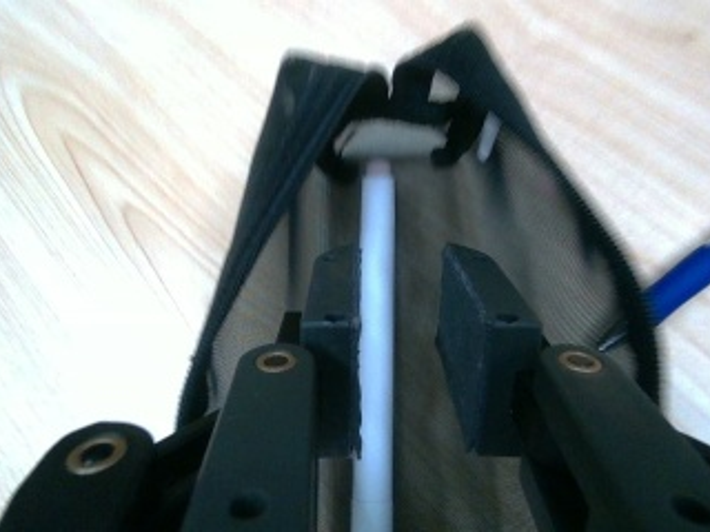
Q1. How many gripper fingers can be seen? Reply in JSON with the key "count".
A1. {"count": 2}

Q2. Depth reading at pixel [657, 118]?
A2. 19.5 cm.

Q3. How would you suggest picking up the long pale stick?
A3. Close the jaws gently around the middle of its length and lift it straight up so it doesn't snag on the mesh.

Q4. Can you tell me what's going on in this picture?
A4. A dark two-fingered gripper is reaching into an open black mesh pouch that holds a long whitish stick, with a blue pen-like object beside it on a light wood-grain surface.

Q5. How far does the pouch at [560, 222] lie from the point of view of this shot?
A5. 18.1 cm.

Q6. How far apart are the pouch at [560, 222] and the thin white stick at [378, 222] in real space, point to point?
A6. 6.9 cm.

